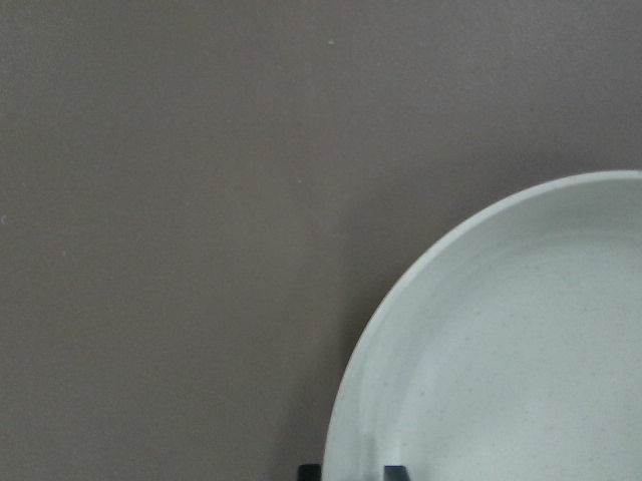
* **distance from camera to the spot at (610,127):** 179 millimetres
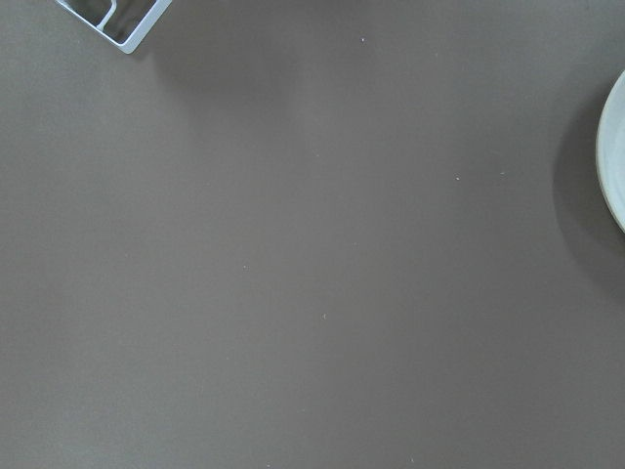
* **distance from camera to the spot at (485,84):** 363 millimetres
